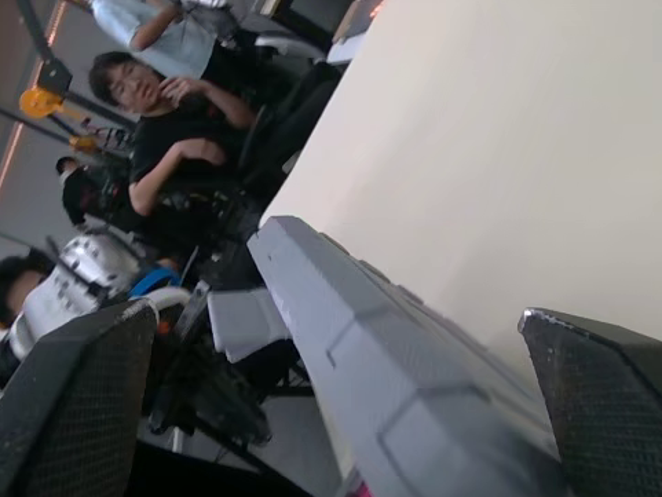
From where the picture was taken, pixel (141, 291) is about 35.7 cm away.
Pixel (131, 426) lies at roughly 8.4 cm from the camera.
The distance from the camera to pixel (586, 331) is 8.1 cm.
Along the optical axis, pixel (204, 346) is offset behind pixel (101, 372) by 25.1 cm.
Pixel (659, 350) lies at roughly 7.3 cm from the camera.
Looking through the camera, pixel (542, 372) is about 8.9 cm away.
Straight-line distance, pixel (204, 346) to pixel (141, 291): 6.9 cm.
